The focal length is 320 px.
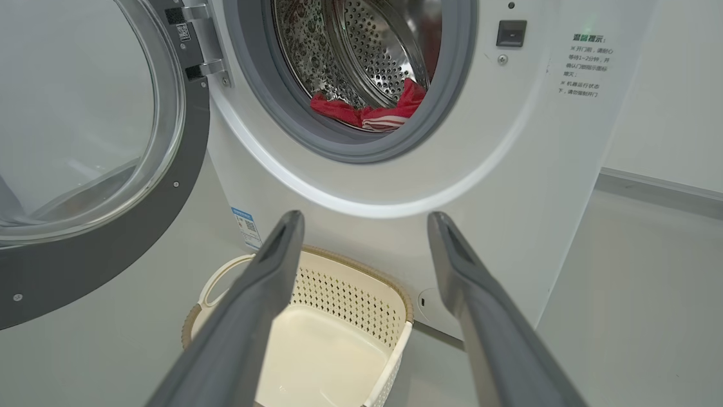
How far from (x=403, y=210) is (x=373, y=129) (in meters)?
0.13

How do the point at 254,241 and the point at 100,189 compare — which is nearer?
the point at 100,189

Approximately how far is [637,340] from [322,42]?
0.77 m

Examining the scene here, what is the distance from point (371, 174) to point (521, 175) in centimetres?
17.8

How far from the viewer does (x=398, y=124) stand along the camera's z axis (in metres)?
0.42

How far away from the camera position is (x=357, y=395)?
17.90 inches

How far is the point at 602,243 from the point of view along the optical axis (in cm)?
67.7

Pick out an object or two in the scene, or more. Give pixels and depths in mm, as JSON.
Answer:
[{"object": "steel drum", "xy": [366, 43], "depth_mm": 668}, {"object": "hinge", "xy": [211, 39], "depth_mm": 407}]

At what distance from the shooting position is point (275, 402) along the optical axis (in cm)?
44.9

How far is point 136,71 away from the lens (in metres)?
0.36

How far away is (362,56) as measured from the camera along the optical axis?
68.3cm

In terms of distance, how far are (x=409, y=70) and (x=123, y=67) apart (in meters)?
0.50

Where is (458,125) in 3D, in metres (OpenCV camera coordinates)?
(0.096, -0.079, 0.320)

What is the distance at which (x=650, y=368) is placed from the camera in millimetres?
472

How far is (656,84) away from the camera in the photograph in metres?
0.62

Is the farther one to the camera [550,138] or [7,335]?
[7,335]

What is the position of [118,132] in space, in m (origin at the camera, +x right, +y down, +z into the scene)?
(-0.296, -0.086, 0.369)

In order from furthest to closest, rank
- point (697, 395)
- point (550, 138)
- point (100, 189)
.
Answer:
point (697, 395) > point (100, 189) > point (550, 138)
